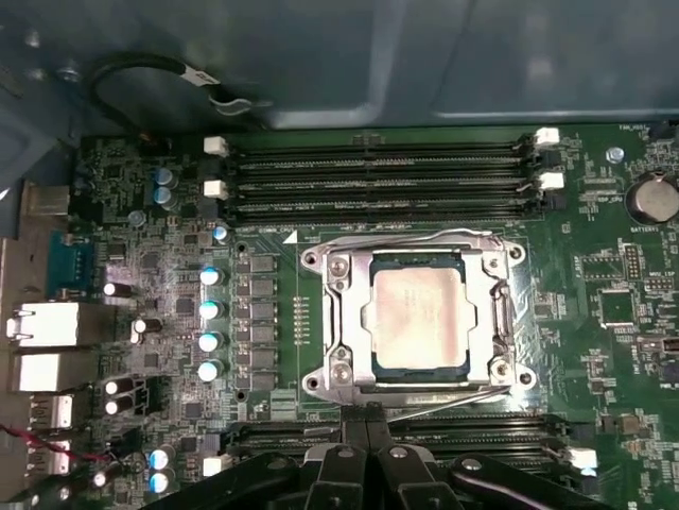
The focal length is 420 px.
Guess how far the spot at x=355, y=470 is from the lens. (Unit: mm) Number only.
100

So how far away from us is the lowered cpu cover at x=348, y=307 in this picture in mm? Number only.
185

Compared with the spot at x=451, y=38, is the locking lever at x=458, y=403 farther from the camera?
Yes

